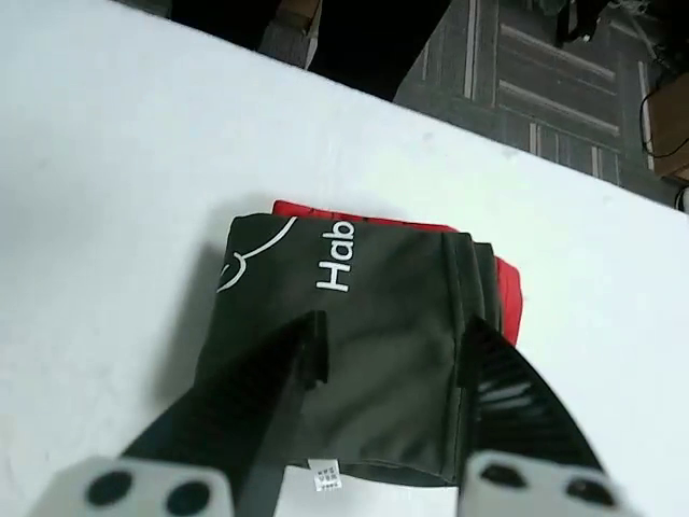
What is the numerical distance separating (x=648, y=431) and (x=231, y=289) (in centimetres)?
35.7

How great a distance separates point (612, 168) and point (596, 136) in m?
0.12

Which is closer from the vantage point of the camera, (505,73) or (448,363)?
(448,363)

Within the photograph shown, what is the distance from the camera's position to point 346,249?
290 millimetres

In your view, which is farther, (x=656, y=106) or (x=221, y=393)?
(x=656, y=106)

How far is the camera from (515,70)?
153.5 cm

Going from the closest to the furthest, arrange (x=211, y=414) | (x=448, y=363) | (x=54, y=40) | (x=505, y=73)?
(x=211, y=414)
(x=448, y=363)
(x=54, y=40)
(x=505, y=73)

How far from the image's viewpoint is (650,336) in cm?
43.2

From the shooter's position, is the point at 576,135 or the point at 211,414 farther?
the point at 576,135

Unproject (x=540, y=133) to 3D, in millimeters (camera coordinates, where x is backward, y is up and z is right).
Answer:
(-1483, 383, 564)

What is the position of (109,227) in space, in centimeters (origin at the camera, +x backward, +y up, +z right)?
(-31.3, 2.0, -15.8)

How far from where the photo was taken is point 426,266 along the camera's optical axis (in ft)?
0.95

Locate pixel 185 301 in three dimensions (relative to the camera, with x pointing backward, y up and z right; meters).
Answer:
(-0.315, -0.027, -0.110)

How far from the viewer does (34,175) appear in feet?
1.01

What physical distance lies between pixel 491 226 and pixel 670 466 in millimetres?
244

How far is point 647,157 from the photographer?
1.61m

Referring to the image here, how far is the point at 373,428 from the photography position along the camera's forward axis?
24.9 cm

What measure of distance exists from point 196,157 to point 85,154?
2.74 inches

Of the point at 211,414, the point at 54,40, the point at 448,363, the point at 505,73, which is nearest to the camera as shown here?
the point at 211,414

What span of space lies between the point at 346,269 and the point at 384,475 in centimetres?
11.3

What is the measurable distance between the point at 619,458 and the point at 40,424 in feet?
1.33

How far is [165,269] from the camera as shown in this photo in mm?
316

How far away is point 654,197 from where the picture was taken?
1561 millimetres
